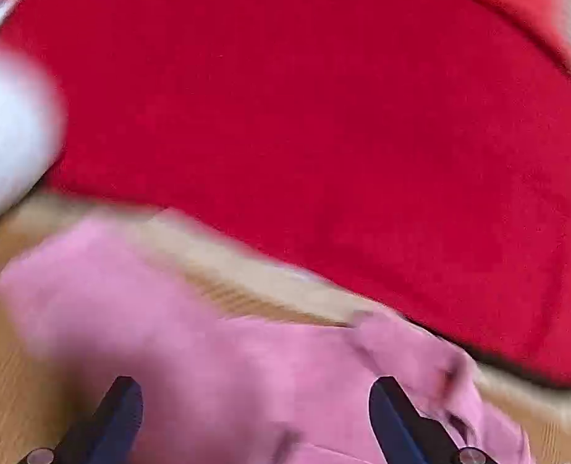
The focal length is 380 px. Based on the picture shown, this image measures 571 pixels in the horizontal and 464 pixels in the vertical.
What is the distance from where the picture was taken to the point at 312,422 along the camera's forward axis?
0.273 metres

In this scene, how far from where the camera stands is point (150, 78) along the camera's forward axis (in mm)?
399

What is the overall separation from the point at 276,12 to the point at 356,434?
0.472 meters

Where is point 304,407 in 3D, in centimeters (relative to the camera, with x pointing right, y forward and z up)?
(1.8, 28.2, -14.0)

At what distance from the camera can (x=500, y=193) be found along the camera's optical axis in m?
0.474

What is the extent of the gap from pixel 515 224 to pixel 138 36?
1.835 ft

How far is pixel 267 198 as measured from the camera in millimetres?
427

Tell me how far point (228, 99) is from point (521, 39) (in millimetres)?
470

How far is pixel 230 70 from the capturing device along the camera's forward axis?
41.8 cm

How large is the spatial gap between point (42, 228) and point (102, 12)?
0.949ft

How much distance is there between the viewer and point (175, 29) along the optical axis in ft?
1.330

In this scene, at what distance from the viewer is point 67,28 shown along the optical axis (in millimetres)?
381

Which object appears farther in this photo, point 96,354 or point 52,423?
point 96,354

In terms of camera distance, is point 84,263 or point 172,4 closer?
point 84,263

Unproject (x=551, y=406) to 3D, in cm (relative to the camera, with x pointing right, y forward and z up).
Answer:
(47.6, 48.8, -28.0)

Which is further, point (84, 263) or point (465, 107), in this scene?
point (465, 107)

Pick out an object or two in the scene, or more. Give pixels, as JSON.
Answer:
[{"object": "pink jacket", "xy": [255, 415]}]

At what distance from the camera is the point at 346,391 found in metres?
0.310
